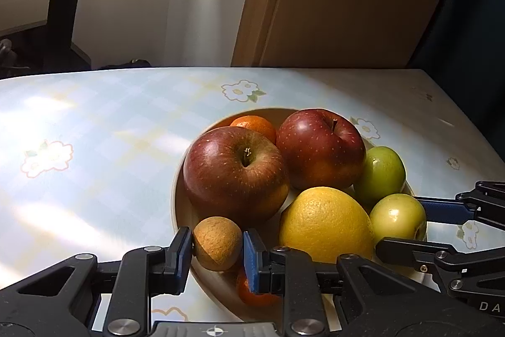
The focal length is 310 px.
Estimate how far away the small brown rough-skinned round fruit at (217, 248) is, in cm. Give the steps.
Real size ≈ 2.5 cm
Opposite edges: (217, 217), (217, 271)
Apparent size = 271 - 217 = 54 px
Depth = focal length × real size / apparent size = 310 × 2.5 / 54 = 14.4 cm
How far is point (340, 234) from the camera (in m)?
0.164
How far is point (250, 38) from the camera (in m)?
0.393
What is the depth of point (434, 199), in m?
0.193
